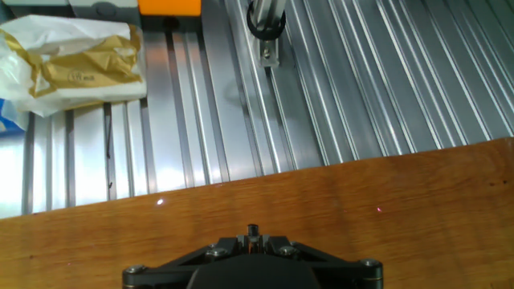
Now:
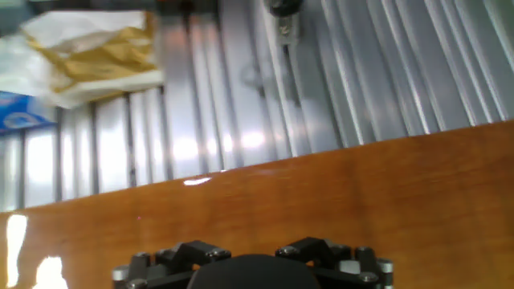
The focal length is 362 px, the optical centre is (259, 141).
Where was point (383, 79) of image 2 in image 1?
[358, 103]
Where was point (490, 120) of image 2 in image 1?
[454, 145]
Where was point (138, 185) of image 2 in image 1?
[118, 198]
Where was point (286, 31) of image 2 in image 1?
[267, 54]
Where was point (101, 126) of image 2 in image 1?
[77, 137]
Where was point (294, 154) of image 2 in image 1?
[278, 170]
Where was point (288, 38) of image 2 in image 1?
[269, 61]
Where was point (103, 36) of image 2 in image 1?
[87, 42]
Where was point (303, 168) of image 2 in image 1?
[288, 184]
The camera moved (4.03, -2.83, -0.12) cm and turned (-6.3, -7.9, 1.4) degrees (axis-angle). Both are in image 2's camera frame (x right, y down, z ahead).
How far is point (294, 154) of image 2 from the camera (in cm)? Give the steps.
Same point in image 1: (278, 170)
Lens distortion: small
Without the rotation = (278, 170) rotated by (6.3, 7.9, -1.4) degrees = (329, 129)
Shift in x = 329 - 294 = 35 px
Pixels from centre = 329 - 259 = 70 px
Depth = (focal length * move right - pixels from centre * move ahead) / shift = (362 * 4.03 - 70 * (-0.12)) / 35 = (1458.86 - (-8.4)) / 35 = 1467.26 / 35 = 41.9 cm
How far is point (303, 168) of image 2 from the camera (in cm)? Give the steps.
Same point in image 1: (288, 184)
Lens distortion: small
Without the rotation = (288, 184) rotated by (6.3, 7.9, -1.4) degrees = (339, 143)
Shift in x = 339 - 303 = 36 px
Pixels from centre = 339 - 259 = 80 px
Depth = (focal length * move right - pixels from centre * move ahead) / shift = (362 * 4.03 - 80 * (-0.12)) / 36 = (1458.86 - (-9.6)) / 36 = 1468.46 / 36 = 40.8 cm
